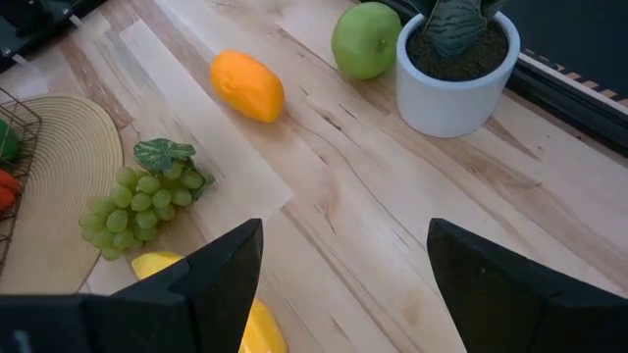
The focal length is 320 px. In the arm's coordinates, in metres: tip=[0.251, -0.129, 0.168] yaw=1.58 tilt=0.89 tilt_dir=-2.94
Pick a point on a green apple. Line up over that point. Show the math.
Green apple: at (365, 39)
Where the gripper would land: (380, 303)
Error right in the picture ≈ 0.011 m (measured parallel to the ground, though from here the point appears left of the landing spot)
Error up in the picture ≈ 0.227 m
Picture right, in the arm's axes = (cos(yaw), sin(yaw)) = (cos(1.58), sin(1.58)) = (-0.009, 1.000)
Picture up, in the arm's axes = (-sin(yaw), cos(yaw)) = (-1.000, -0.009)
Move = error right × picture right + error up × picture up = 0.011 × (-0.009, 1.000) + 0.227 × (-1.000, -0.009) = (-0.227, 0.009) m
Goal = tip + move = (0.251, -0.129) + (-0.227, 0.009) = (0.024, -0.120) m
Length of the move = √((-0.227)² + 0.009²) = 0.227 m
Lined up already (within 0.02 m)? 0.227 ≥ 0.02, so no
